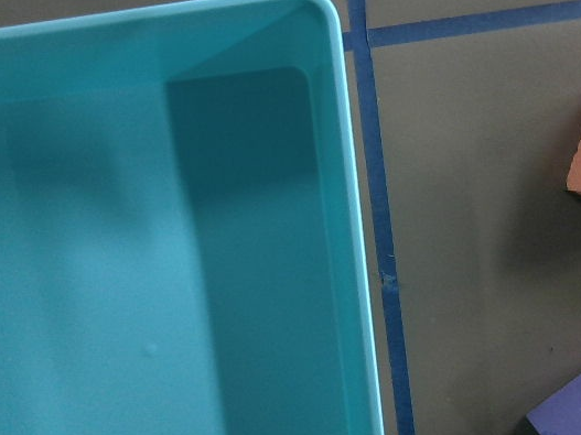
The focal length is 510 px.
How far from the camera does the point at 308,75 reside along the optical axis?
27.3 cm

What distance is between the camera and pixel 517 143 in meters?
0.280

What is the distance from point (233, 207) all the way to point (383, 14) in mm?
132

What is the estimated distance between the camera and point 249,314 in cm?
29.4

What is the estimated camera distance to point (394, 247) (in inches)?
11.38

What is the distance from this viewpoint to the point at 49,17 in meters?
0.278

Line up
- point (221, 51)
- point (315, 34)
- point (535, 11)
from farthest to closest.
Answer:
point (535, 11)
point (221, 51)
point (315, 34)

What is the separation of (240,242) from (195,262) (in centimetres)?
2.8

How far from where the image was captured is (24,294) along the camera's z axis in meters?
0.297

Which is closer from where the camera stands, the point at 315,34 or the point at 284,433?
the point at 315,34

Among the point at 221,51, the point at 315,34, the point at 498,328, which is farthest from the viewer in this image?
the point at 498,328

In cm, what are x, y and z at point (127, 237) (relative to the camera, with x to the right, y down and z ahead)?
(-9.2, 1.1, 29.1)

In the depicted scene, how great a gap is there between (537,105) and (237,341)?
21.3 centimetres

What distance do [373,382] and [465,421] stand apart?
5.60 inches

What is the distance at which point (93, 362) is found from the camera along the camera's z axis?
301 millimetres

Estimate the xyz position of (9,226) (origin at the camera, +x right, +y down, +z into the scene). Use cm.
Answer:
(-15.9, 0.5, 29.2)

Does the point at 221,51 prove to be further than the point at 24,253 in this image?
No

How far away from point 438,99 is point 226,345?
0.182 meters

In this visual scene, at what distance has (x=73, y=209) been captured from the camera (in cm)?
29.0

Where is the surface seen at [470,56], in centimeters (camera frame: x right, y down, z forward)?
(9.7, -8.7, 27.4)

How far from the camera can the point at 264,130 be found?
0.281 meters

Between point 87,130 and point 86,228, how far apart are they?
55 millimetres
